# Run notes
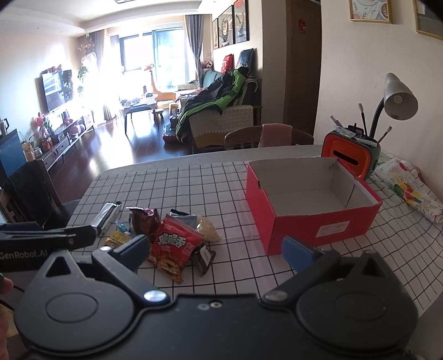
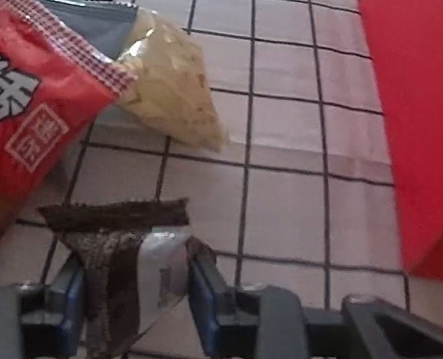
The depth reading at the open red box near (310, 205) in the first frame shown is 0.520 m.
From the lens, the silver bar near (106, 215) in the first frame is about 0.482 m away.
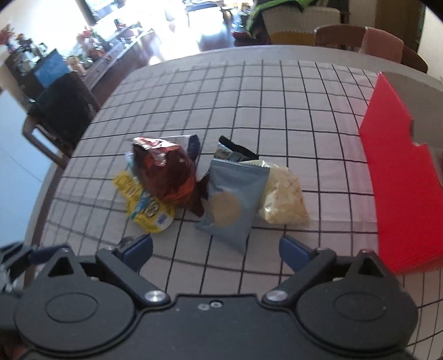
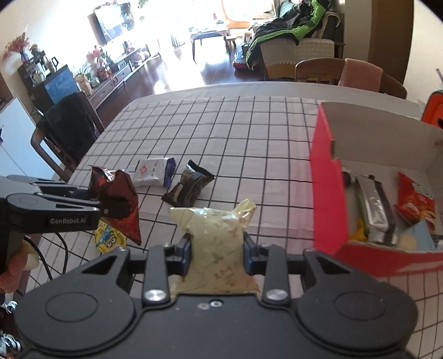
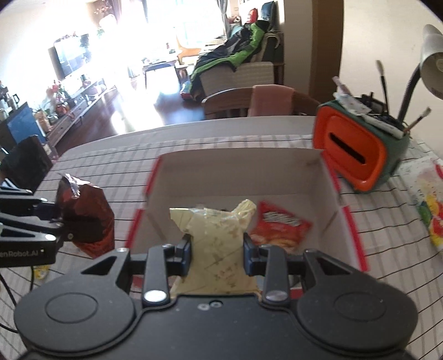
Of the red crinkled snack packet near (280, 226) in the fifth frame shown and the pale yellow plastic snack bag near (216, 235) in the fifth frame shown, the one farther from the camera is the red crinkled snack packet.
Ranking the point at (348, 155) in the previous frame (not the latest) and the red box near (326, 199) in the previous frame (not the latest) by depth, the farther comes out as the point at (348, 155) in the previous frame (not the latest).
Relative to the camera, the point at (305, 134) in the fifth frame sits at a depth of 0.513 m.
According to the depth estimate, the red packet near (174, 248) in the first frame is 0.365 m from the camera.
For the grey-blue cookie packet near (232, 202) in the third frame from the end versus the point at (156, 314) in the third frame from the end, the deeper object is the grey-blue cookie packet near (232, 202) in the third frame from the end.
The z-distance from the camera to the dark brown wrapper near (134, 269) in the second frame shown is 0.115 m.
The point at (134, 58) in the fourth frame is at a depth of 2.809 m.
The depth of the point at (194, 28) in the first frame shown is 3.561 m.
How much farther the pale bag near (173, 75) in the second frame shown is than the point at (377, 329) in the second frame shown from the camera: 0.123 m.
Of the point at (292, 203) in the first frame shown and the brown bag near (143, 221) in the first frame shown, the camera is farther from the point at (292, 203) in the first frame shown.
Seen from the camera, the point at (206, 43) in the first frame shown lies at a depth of 3.859 m.
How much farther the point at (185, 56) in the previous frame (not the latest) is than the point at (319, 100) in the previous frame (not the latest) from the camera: 2.827 m.
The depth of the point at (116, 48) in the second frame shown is 0.208 m.
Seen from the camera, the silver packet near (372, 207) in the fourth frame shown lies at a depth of 0.208 m.
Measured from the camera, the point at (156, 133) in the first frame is 3.328 m away.
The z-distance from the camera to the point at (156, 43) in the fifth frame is 3.404 m.
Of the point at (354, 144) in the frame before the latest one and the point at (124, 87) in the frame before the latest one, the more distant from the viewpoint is the point at (124, 87) in the frame before the latest one.
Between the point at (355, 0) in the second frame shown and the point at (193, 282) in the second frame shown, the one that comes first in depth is the point at (193, 282) in the second frame shown.
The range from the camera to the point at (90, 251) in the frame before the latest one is 0.286 m.
